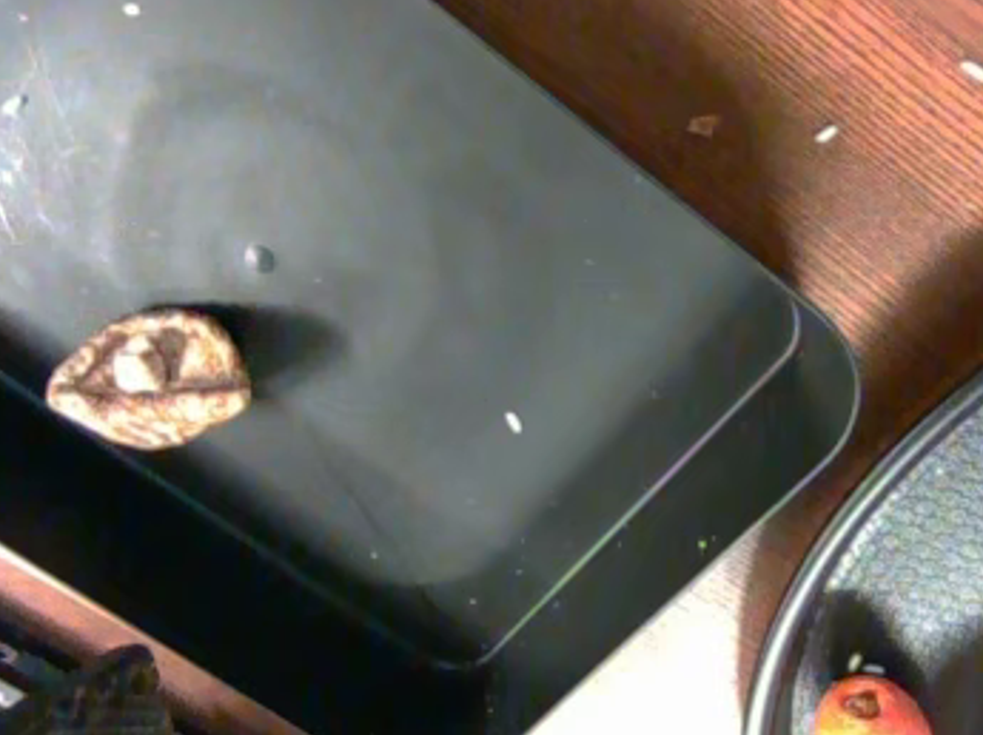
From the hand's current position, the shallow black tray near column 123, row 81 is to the left.
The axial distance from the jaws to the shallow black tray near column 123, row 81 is 6.5 in.
